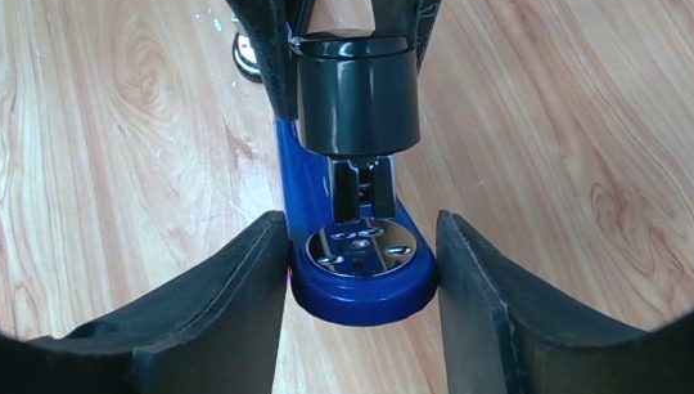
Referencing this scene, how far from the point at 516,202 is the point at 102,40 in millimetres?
244

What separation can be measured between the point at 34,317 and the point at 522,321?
0.275 meters

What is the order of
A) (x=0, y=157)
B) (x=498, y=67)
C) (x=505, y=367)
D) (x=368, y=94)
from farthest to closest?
(x=0, y=157) > (x=498, y=67) > (x=368, y=94) > (x=505, y=367)

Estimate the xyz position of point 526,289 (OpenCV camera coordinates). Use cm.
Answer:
(3.0, 1.5, 9.3)

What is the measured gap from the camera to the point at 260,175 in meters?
0.281

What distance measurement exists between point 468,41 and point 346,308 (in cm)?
19.7

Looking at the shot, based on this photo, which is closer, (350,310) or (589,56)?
(350,310)

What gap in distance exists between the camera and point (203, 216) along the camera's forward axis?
0.919 feet

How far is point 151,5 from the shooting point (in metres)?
0.312

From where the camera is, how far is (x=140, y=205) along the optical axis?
0.286 m

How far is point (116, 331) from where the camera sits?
2.97 inches

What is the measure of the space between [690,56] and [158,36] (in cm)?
28.1

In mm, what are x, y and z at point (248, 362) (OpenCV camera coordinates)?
(-18, 31, 106)

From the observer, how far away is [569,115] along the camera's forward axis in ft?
0.874

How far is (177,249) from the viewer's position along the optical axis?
10.96 inches

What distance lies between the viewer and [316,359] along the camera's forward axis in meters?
0.258

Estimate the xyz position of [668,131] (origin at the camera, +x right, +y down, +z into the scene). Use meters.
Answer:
(0.154, -0.031, 0.258)

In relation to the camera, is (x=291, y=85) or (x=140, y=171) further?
(x=140, y=171)

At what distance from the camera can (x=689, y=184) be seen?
0.252 m

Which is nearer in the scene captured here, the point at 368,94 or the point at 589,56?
the point at 368,94

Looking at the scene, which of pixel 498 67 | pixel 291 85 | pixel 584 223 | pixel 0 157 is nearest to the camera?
pixel 291 85

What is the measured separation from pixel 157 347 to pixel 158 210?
232 millimetres

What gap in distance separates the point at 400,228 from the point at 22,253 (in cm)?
23.7
